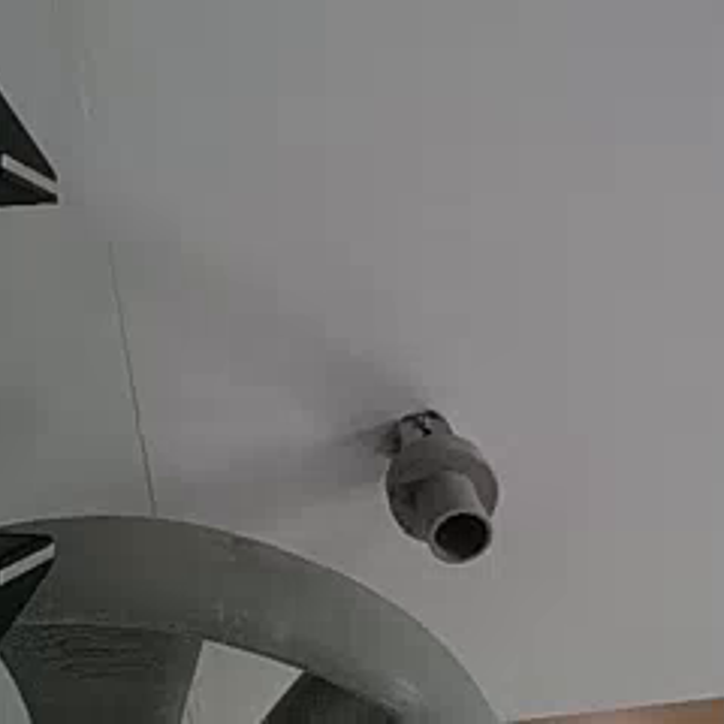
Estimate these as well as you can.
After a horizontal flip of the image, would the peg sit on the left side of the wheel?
yes

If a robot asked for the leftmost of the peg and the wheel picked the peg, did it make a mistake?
yes

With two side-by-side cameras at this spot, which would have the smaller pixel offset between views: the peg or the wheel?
the peg

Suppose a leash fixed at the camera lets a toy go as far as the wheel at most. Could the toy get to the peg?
no

